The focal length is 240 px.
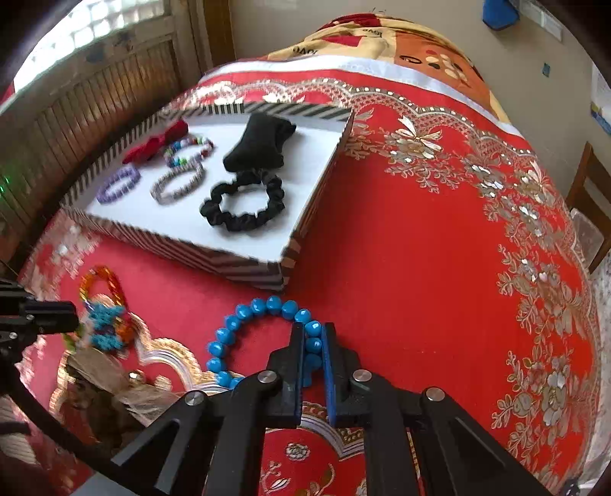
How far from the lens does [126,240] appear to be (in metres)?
0.159

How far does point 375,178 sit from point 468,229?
100 millimetres

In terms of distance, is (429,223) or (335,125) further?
(335,125)

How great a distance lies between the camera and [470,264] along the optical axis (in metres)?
0.155

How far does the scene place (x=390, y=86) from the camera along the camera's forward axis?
0.279 metres

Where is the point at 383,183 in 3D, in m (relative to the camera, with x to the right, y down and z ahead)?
(0.071, -0.082, 0.202)

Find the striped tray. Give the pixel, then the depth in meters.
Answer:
[214, 256], 0.123 meters

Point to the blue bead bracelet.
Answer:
(264, 336)

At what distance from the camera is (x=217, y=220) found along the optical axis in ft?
0.526

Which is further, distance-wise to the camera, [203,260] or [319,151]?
[319,151]

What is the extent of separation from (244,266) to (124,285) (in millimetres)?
120

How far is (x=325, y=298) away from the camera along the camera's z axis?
0.144m

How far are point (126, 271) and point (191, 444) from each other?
0.170 metres

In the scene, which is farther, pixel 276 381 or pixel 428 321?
pixel 428 321

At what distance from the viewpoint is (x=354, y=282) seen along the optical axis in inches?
5.87

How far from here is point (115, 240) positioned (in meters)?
0.174

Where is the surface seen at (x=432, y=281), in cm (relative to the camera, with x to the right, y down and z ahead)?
(8.8, 0.7, 14.8)

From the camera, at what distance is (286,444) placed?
0.100 m

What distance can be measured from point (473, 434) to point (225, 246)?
17.4cm
